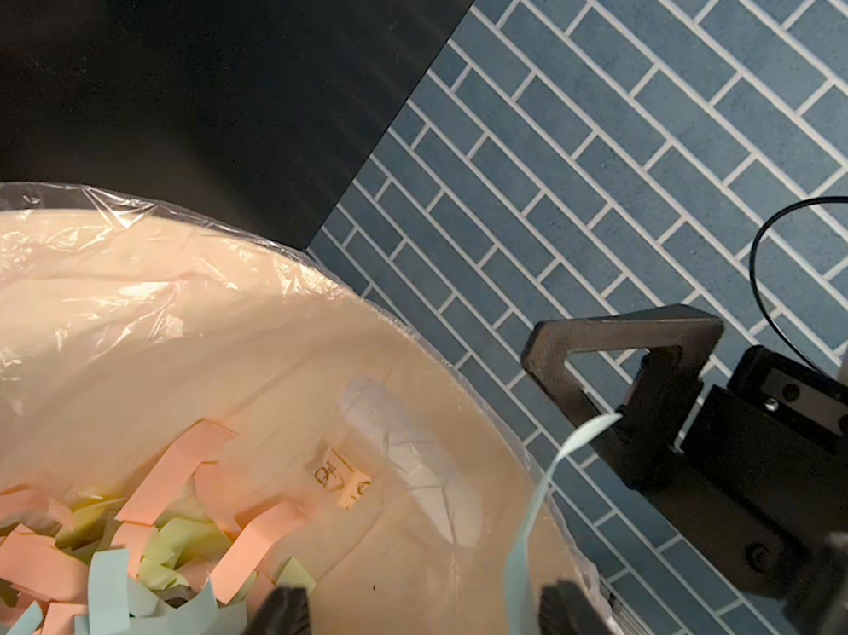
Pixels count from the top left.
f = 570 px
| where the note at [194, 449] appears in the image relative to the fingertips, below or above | above |
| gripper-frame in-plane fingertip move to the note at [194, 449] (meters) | left: 0.101 / down: 0.094 |
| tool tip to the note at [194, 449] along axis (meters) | 0.132 |
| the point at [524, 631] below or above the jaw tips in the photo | below |
